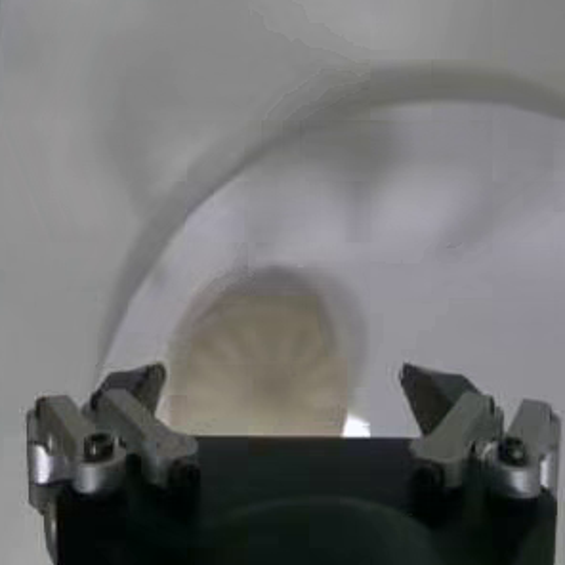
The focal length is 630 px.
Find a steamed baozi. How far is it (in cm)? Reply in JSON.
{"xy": [262, 350], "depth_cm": 28.4}
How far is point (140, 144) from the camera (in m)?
0.305
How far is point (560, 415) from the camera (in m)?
0.297
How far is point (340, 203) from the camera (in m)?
0.289
